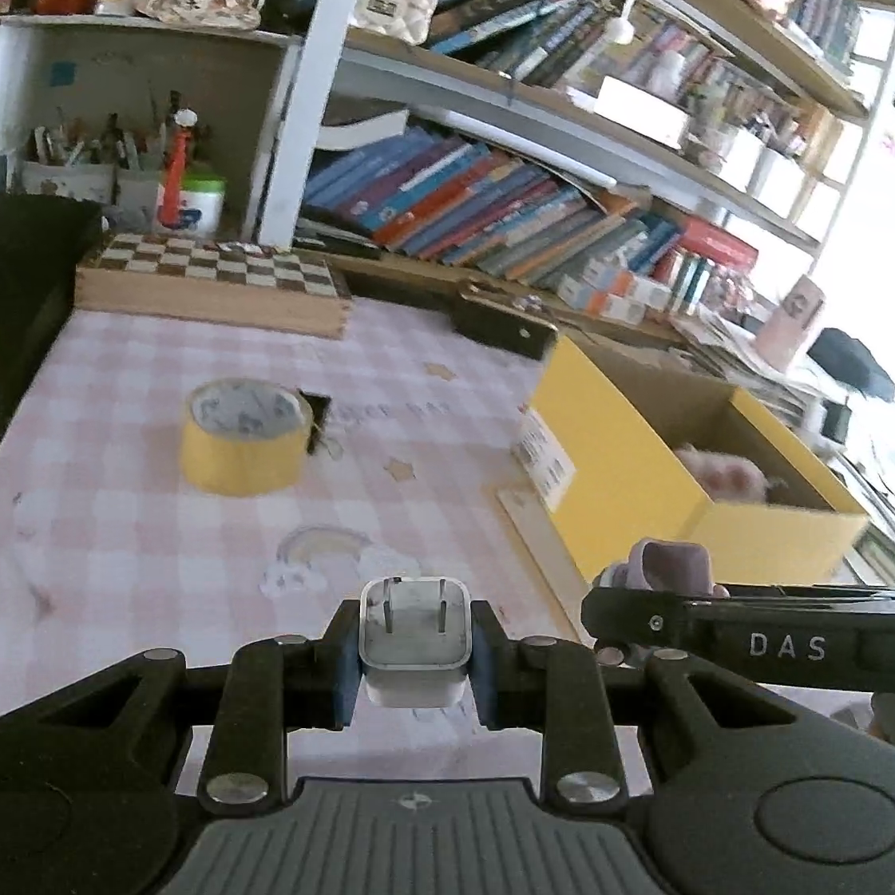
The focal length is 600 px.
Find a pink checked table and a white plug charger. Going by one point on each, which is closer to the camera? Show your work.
Pink checked table: pixel (131, 502), depth: about 34.6 cm
White plug charger: pixel (414, 646), depth: about 12.0 cm
Depths: 12.0 < 34.6
Closer: white plug charger
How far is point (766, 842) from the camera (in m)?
0.045
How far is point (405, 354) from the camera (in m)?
0.642
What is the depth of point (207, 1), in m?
0.464
